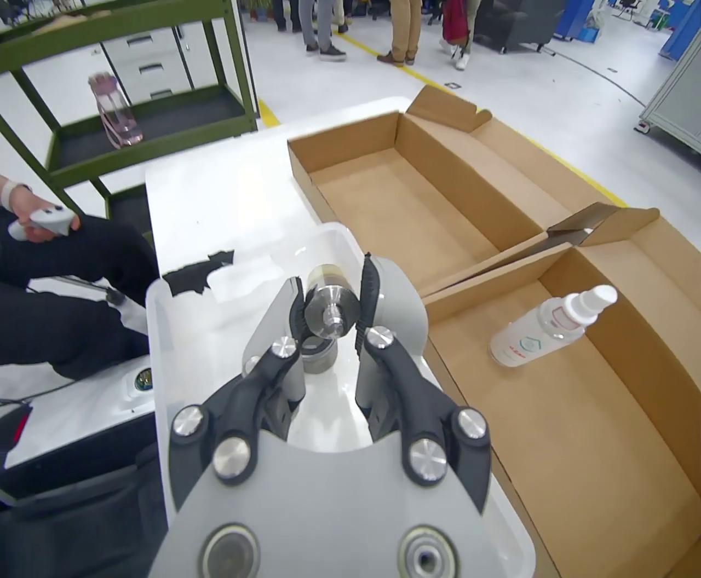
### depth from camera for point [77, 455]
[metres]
roughly 0.458 m

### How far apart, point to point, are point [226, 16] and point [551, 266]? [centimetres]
roughly 92.9 cm

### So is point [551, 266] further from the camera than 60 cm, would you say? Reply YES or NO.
NO

